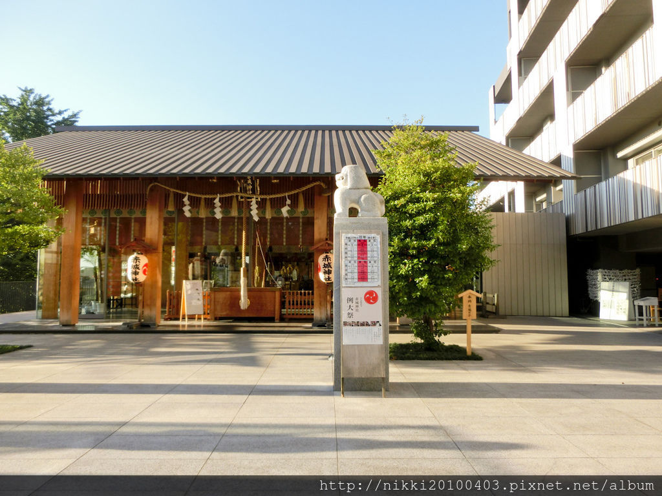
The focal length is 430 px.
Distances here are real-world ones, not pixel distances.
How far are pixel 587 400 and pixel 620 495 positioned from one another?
3043 mm

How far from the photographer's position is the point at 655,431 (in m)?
4.89

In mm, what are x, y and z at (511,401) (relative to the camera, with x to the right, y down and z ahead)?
(2572, 2186, 6078)

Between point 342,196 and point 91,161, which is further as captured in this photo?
point 91,161

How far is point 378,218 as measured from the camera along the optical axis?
6.70 m

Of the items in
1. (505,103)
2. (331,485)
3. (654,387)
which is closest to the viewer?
(331,485)

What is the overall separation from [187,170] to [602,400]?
38.4 ft

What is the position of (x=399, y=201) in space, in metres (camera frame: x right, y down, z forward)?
(1.46, -1.00, 9.12)

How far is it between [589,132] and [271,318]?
1405 cm

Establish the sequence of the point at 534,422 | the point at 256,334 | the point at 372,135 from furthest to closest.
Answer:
the point at 372,135 → the point at 256,334 → the point at 534,422

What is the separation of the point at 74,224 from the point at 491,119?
86.1 ft

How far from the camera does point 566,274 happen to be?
1820 centimetres

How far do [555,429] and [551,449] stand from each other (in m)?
0.69

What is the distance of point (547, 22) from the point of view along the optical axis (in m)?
20.6

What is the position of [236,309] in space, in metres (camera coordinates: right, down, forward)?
(-3.32, 2.18, 15.09)

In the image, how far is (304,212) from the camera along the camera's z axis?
1681 cm

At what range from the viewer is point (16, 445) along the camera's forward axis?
4.44m

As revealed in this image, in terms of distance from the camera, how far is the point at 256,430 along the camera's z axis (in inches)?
193

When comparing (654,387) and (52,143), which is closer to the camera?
(654,387)

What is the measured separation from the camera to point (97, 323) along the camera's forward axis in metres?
14.6

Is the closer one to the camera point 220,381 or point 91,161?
point 220,381

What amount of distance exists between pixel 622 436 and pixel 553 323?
12053 millimetres
